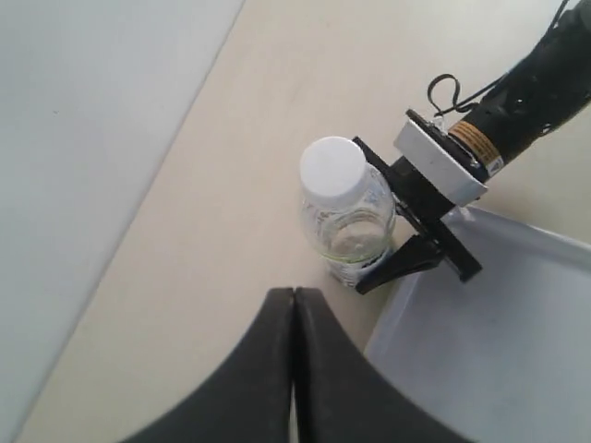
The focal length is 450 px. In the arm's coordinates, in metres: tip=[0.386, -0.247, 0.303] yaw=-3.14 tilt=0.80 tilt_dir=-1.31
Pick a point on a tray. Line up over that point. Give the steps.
Tray: pixel (499, 351)
Going straight down, the gripper lands at: (387, 378)
Offset right in the picture ≈ 0.097 m
Offset up in the picture ≈ 0.022 m
Picture right, in the arm's axes = (cos(yaw), sin(yaw)) = (cos(-3.14), sin(-3.14)) = (-1.000, -0.002)
Picture up, in the arm's axes = (-sin(yaw), cos(yaw)) = (0.002, -1.000)
Move = offset right * picture right + offset up * picture up = 0.097 * (-1.000, -0.002) + 0.022 * (0.002, -1.000) = (-0.097, -0.022) m
New position = tip + move = (0.386, -0.247) + (-0.097, -0.022) = (0.289, -0.269) m
Length of the move = sqrt((-0.097)^2 + (-0.022)^2) = 0.099 m
Lined up already (within 0.02 m)? 0.099 >= 0.02, so no
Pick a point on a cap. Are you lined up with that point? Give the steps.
Cap: pixel (332, 173)
Going straight down, the gripper lands at: (387, 378)
Offset right in the picture ≈ -0.005 m
Offset up in the picture ≈ 0.093 m
Picture right, in the arm's axes = (cos(yaw), sin(yaw)) = (cos(-3.14), sin(-3.14)) = (-1.000, -0.002)
Picture up, in the arm's axes = (-sin(yaw), cos(yaw)) = (0.002, -1.000)
Move = offset right * picture right + offset up * picture up = -0.005 * (-1.000, -0.002) + 0.093 * (0.002, -1.000) = (0.005, -0.093) m
New position = tip + move = (0.386, -0.247) + (0.005, -0.093) = (0.391, -0.340) m
Length of the move = sqrt(0.005^2 + (-0.093)^2) = 0.093 m
Lined up (within 0.02 m)? 0.093 >= 0.02, so no
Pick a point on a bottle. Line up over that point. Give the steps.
Bottle: pixel (355, 232)
Going straight down, the gripper lands at: (387, 378)
Offset right in the picture ≈ -0.003 m
Offset up in the picture ≈ 0.083 m
Picture right, in the arm's axes = (cos(yaw), sin(yaw)) = (cos(-3.14), sin(-3.14)) = (-1.000, -0.002)
Picture up, in the arm's axes = (-sin(yaw), cos(yaw)) = (0.002, -1.000)
Move = offset right * picture right + offset up * picture up = -0.003 * (-1.000, -0.002) + 0.083 * (0.002, -1.000) = (0.003, -0.083) m
New position = tip + move = (0.386, -0.247) + (0.003, -0.083) = (0.389, -0.330) m
Length of the move = sqrt(0.003^2 + (-0.083)^2) = 0.083 m
Lined up already (within 0.02 m)? 0.083 >= 0.02, so no
